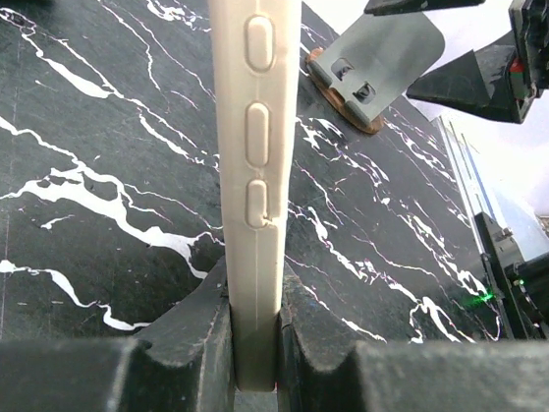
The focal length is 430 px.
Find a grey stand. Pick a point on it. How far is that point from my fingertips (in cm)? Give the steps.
Where the fingertips would meet: at (254, 268), depth ≈ 14.9 cm
Grey stand: at (389, 46), depth ≈ 33.7 cm
Forward = object depth - fingertip depth = 33.7 - 14.9 = 18.8 cm
Right of the fingertips ≈ 10.5 cm
Down from the fingertips ≈ -15.4 cm
Total distance = sqrt(forward^2 + right^2 + down^2) = sqrt(18.8^2 + 10.5^2 + (-15.4)^2) = 26.5 cm
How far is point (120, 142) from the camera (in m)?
0.175
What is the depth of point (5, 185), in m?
0.133
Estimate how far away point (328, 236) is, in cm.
23.9
